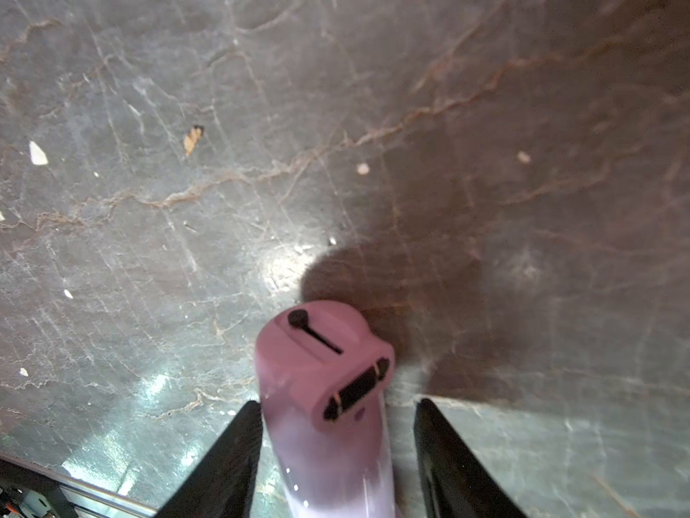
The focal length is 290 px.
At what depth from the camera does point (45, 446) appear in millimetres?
224

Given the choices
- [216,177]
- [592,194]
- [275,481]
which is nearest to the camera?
[592,194]

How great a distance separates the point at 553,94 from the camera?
63 millimetres

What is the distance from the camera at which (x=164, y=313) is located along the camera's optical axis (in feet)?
0.41

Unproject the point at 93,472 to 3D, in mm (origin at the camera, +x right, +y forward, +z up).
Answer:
(-193, 218, -152)

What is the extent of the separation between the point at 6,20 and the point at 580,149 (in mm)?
168

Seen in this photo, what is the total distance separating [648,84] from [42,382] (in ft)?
0.99

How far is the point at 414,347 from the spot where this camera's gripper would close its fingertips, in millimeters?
34

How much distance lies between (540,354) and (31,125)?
0.19m

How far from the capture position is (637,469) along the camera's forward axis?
0.10 meters

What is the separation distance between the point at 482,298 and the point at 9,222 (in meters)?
0.20

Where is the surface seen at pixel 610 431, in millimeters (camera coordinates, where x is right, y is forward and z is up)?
(82, 94, -50)

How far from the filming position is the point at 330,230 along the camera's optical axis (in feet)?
0.29

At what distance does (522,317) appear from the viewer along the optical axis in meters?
0.09

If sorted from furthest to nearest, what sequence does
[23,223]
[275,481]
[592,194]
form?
1. [275,481]
2. [23,223]
3. [592,194]

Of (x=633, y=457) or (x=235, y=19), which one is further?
(x=633, y=457)

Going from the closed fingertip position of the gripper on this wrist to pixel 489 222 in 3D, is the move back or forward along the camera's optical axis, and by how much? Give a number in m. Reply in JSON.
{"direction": "back", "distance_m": 0.019}

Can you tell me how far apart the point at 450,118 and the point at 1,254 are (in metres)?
0.21

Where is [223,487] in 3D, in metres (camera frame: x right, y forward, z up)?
(-0.027, 0.065, -0.048)

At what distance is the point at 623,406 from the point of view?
0.09 meters

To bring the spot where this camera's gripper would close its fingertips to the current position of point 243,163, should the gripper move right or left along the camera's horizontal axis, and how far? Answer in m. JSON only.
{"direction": "left", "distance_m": 0.028}

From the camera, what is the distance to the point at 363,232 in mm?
87

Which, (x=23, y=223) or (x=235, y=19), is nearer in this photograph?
(x=235, y=19)

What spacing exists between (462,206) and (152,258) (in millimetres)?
114

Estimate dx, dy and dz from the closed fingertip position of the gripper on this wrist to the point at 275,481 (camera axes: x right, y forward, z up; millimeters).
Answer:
(-34, 60, -62)

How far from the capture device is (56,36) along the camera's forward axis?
0.278 ft
